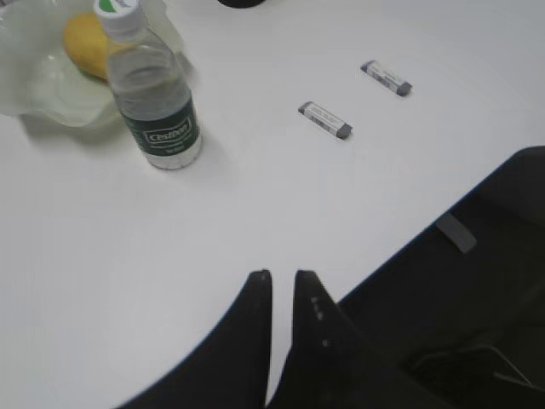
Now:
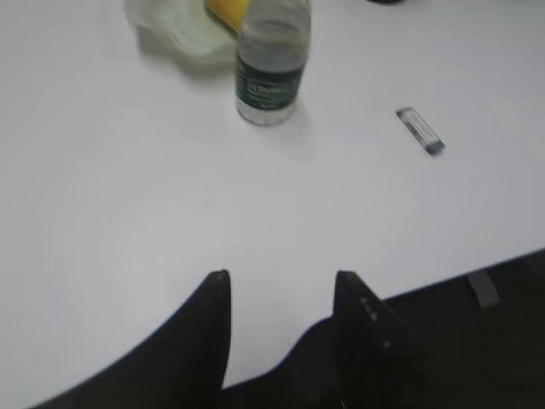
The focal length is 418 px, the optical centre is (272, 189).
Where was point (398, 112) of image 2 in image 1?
[301, 110]
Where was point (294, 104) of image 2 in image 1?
[200, 137]
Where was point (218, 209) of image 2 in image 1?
[158, 266]
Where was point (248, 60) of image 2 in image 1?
[133, 115]
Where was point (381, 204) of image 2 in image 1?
[313, 203]
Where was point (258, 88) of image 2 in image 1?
[156, 137]
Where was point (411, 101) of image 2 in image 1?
[309, 97]
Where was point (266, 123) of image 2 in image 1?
[181, 165]
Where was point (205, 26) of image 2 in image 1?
[89, 90]
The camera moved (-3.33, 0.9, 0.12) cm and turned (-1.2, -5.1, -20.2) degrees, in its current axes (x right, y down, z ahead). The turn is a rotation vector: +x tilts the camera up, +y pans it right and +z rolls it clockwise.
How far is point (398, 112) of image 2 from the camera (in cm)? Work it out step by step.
Match in image 1: (301, 110)
Lens distortion: small
With the camera's turn undone = (301, 110) rotated by (1.2, 5.1, 20.2) degrees = (366, 122)
Parallax in x = 366 − 398 = -32 px
Pixels from centre = 366 − 272 = 94 px
Depth = (focal length × move right − pixels from centre × move ahead) / parallax = (418 × (-3.33) − 94 × 0.12) / (-32) = (-1391.94 − 11.28) / (-32) = -1403.22 / (-32) = 43.9 cm
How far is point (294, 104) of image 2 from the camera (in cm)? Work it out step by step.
Match in image 1: (200, 137)
Lens distortion: small
With the camera's turn undone = (200, 137) rotated by (1.2, 5.1, 20.2) degrees = (261, 114)
Parallax in x = 261 − 294 = -33 px
Pixels from centre = 261 − 272 = -11 px
Depth = (focal length × move right − pixels from centre × move ahead) / parallax = (418 × (-3.33) − (-11) × 0.12) / (-33) = (-1391.94 − (-1.32)) / (-33) = -1390.62 / (-33) = 42.1 cm
